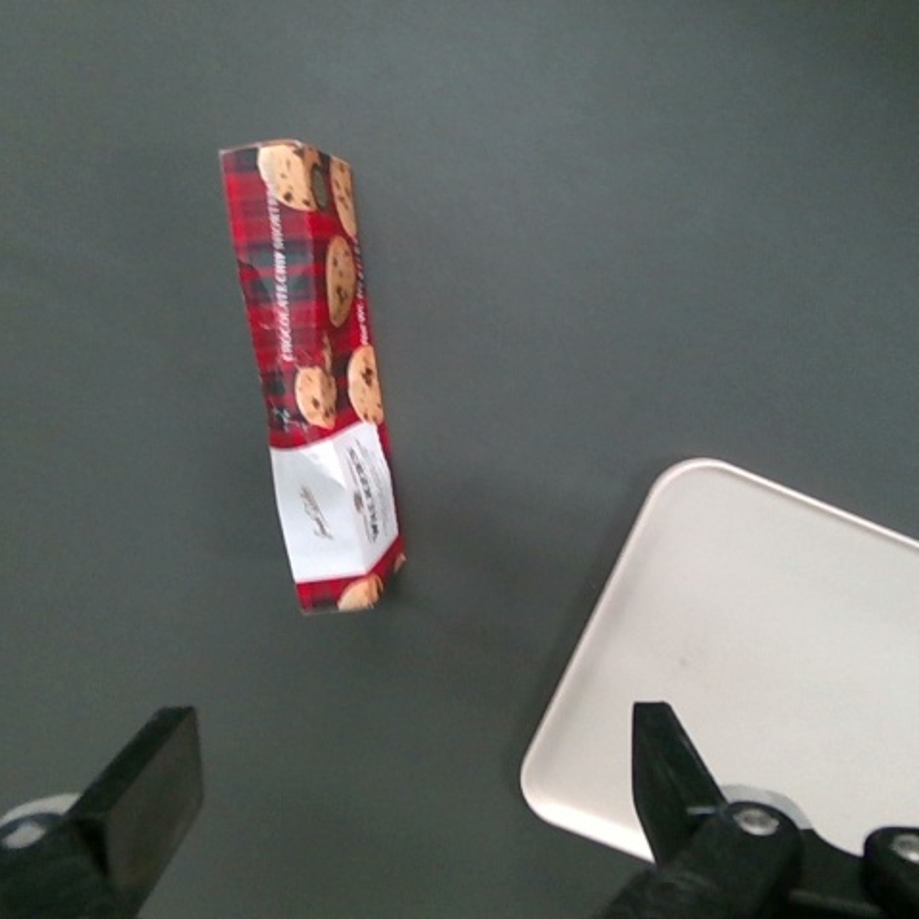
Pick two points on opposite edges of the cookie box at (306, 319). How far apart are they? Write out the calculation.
Actual span ≈ 23.3 cm
Edges: (282, 141), (347, 609)
Span in pixels = sqrt((347 - 282)^2 + (609 - 141)^2) = 472 px
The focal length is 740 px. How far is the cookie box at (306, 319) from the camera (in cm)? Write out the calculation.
Distance from the camera = focal length * actual span / span in pixels = 740 * 23.3 / 472 = 36.5 cm
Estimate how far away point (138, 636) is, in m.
0.496
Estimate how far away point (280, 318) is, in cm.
35.8
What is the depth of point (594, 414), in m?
0.450
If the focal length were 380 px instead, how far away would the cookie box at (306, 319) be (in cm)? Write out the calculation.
Distance from the camera = focal length * actual span / span in pixels = 380 * 23.3 / 472 = 18.8 cm
